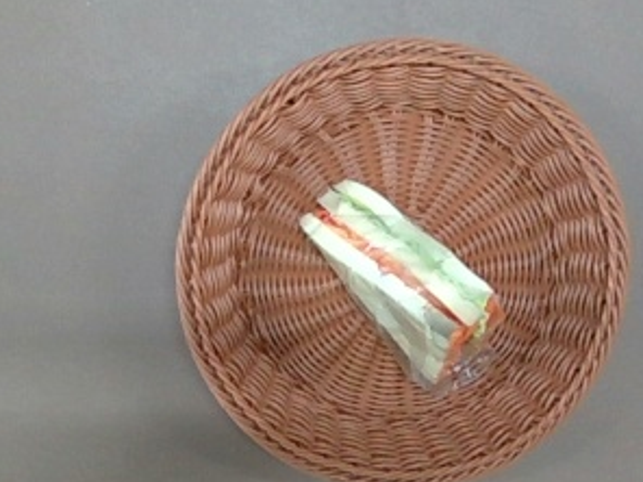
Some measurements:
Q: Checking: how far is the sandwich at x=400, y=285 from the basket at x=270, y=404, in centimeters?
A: From the sandwich at x=400, y=285 to the basket at x=270, y=404 it is 13.7 centimeters.
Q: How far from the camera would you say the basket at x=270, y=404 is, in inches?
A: From the lens, the basket at x=270, y=404 is about 22.5 inches away.
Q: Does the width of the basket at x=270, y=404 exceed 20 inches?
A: no
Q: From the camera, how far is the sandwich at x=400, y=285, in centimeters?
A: The sandwich at x=400, y=285 lies at roughly 49.5 centimeters from the camera.
